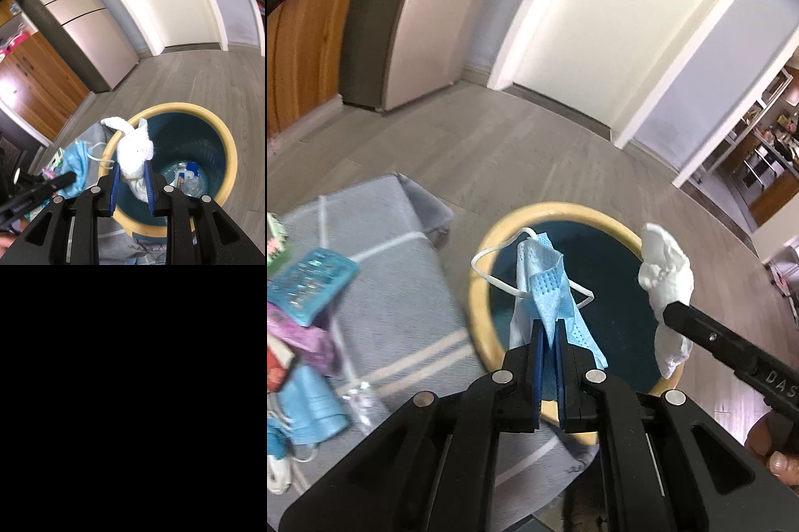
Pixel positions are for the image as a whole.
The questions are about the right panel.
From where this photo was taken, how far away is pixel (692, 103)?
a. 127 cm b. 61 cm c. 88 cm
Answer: c
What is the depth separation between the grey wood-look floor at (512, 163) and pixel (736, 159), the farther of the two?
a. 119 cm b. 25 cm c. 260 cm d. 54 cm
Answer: a
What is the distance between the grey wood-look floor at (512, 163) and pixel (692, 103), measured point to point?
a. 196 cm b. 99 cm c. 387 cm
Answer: b
